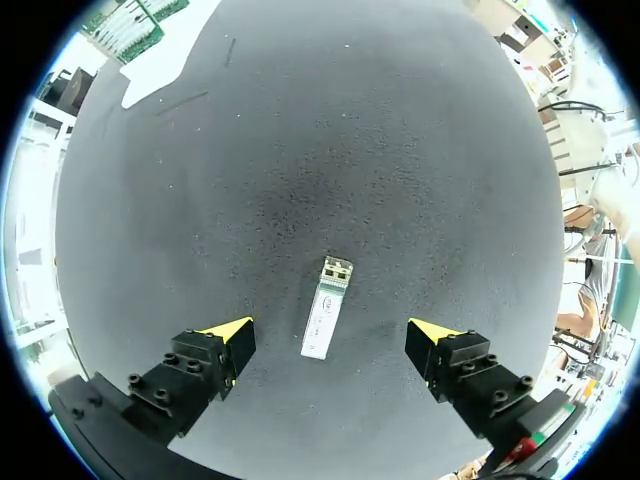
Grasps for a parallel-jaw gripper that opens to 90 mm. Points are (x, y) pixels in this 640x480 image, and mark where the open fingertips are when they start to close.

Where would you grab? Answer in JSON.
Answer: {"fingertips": [[290, 302], [357, 318]]}

